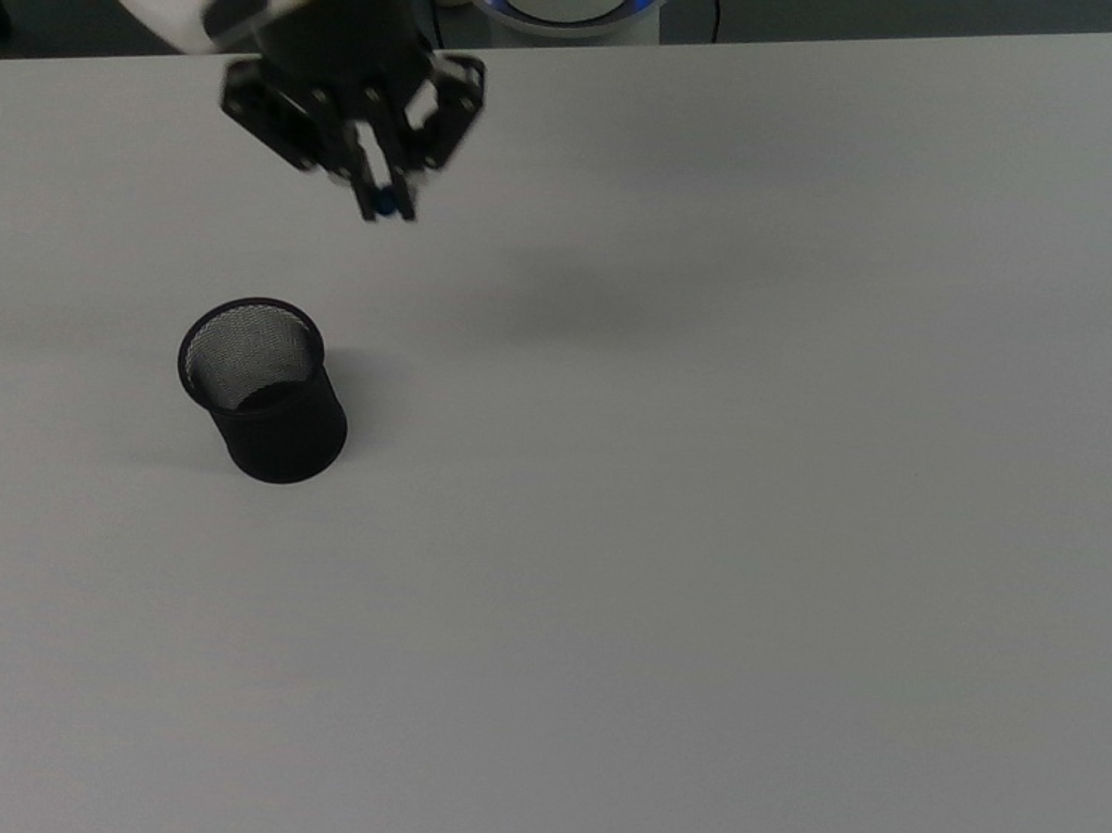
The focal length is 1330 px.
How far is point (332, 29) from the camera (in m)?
0.586
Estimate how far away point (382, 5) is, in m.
0.591
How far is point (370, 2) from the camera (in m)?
0.584
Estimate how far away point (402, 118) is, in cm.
68.5
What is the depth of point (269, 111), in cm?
67.3
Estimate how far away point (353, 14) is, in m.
0.582
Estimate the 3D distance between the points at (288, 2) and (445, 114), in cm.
13.0
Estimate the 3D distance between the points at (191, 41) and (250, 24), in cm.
2.7
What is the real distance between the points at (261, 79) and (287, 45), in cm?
6.6
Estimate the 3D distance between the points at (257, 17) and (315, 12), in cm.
3.6
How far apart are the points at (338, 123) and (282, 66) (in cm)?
5.7
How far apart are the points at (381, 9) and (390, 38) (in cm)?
1.8
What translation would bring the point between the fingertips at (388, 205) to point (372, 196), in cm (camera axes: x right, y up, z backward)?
-0.8, 0.4, 0.5
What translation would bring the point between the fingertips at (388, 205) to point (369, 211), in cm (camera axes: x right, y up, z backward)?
-0.8, -0.6, 1.2
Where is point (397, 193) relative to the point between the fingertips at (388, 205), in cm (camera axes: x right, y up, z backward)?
1.0, 0.0, 2.5
